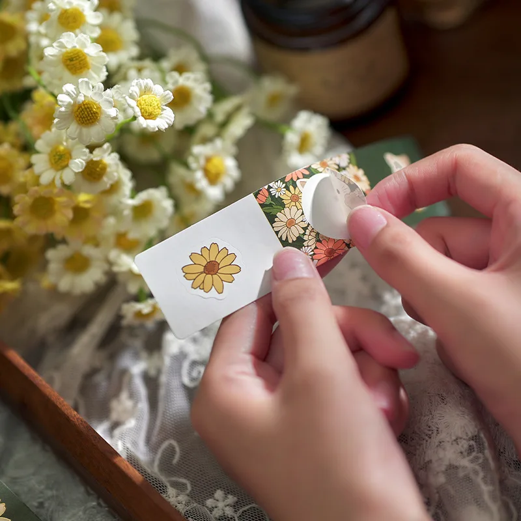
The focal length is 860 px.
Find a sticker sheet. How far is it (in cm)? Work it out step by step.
Position in the image: (254, 240)
Edges: (159, 301), (413, 142)
Size in pixels = sqrt((413 - 159)^2 + (301 - 142)^2) = 300 px
Real size ≈ 10.6 cm
Distance = focal length * real size / size in pixels = 860 * 10.6 / 300 = 30.4 cm
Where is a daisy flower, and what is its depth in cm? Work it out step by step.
Position in the image: (73, 62)
Edges: (42, 70), (105, 54)
Size in pixels = sqrt((105 - 42)^2 + (70 - 54)^2) = 65 px
Real size ≈ 2.3 cm
Distance = focal length * real size / size in pixels = 860 * 2.3 / 65 = 30.4 cm
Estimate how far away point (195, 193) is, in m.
0.361
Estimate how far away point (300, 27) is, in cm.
39.4
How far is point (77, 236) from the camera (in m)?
0.329
